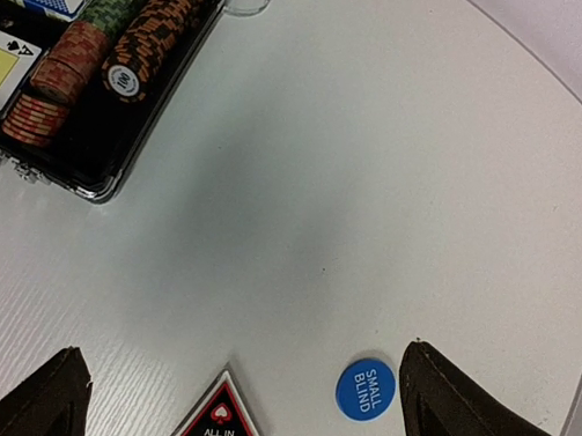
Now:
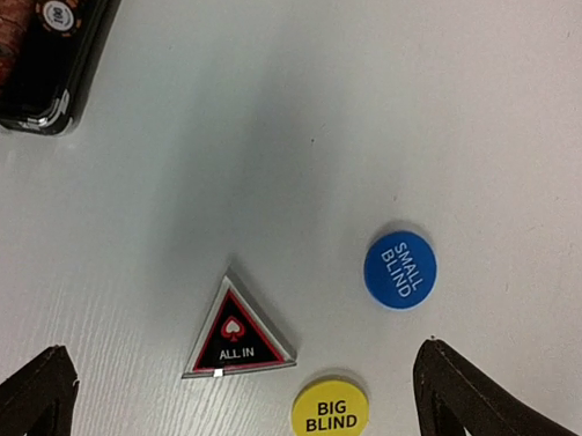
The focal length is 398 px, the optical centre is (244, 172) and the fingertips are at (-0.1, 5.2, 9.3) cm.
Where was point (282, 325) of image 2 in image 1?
[261, 417]
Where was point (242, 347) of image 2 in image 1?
[225, 429]
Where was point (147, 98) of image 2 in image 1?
[190, 190]
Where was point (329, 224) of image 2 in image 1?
[319, 343]
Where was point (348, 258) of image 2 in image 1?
[327, 373]
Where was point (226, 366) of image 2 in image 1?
out of view
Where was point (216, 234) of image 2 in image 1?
[225, 332]
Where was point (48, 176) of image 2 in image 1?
[77, 235]
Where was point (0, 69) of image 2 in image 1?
[55, 119]
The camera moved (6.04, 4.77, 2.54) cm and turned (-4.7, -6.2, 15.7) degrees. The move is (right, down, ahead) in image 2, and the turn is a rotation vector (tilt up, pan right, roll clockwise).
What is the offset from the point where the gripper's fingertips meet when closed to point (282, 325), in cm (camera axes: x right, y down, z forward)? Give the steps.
Same point in image 1: (261, 417)
Lens distortion: too large to triangulate
Estimated depth ≈ 23.3 cm
Right of the camera ≈ 2.4 cm
Down from the camera ≈ 9.5 cm
Offset = (right, down, depth) - fingertips = (2.4, 9.5, 23.3) - (-0.1, 5.2, 9.3) = (2.5, 4.3, 14.0) cm
Between the fingers? no
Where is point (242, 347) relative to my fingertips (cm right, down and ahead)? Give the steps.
Same point in image 1: (225, 429)
Lens distortion: too large to triangulate
Estimated depth ≈ 22.3 cm
Right of the camera ≈ -0.1 cm
Down from the camera ≈ 10.5 cm
Offset = (right, down, depth) - fingertips = (-0.1, 10.5, 22.3) - (-0.1, 5.2, 9.3) = (0.0, 5.3, 13.0) cm
Between the fingers? no
